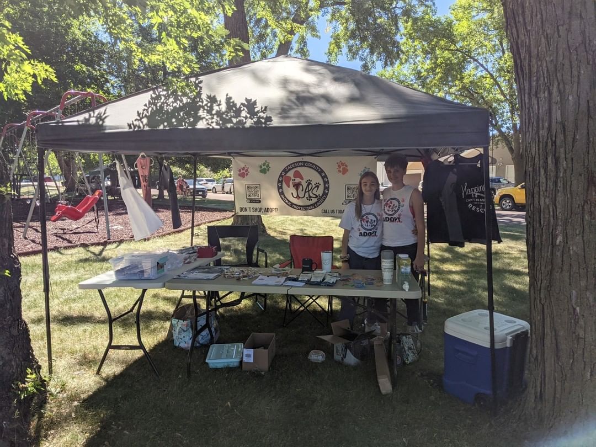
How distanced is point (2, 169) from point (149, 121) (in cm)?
100

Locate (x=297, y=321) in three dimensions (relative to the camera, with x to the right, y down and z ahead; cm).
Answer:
(0, 109, 424)

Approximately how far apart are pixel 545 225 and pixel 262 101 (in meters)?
2.05

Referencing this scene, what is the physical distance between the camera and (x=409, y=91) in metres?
3.10

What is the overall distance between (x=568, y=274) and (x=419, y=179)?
9.38ft

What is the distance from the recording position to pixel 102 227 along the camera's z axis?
10148 mm

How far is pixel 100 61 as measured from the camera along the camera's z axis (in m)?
15.4

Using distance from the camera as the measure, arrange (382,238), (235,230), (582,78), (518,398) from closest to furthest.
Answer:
(582,78) → (518,398) → (382,238) → (235,230)

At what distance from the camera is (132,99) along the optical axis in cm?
337

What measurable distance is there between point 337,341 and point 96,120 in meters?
2.65

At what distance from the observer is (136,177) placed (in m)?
12.0

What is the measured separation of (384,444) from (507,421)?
2.62 ft

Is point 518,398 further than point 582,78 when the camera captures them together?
Yes

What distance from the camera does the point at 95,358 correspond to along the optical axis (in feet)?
11.0

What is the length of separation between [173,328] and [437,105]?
298 centimetres

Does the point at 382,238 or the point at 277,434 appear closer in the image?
the point at 277,434

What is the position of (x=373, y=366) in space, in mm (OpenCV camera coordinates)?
(638, 1204, 3207)

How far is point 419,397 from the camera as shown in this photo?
9.11ft

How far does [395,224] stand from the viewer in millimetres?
3426

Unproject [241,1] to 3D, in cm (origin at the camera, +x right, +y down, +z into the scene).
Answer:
(-116, -456, 783)

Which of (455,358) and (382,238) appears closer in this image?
(455,358)

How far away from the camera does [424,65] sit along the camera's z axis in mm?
17156

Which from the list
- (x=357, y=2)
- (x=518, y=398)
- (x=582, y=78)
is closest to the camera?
(x=582, y=78)
